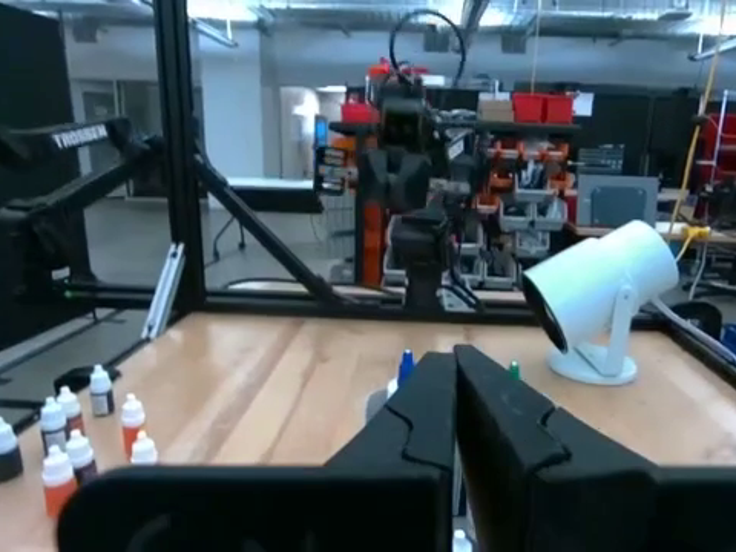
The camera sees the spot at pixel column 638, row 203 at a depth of 7.0 ft.
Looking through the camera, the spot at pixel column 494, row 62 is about 14.3 ft away.
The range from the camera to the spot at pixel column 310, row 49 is 15.1 ft.
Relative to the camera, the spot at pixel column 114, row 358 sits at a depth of 2.1 ft.
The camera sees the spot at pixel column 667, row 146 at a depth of 11.7 ft.
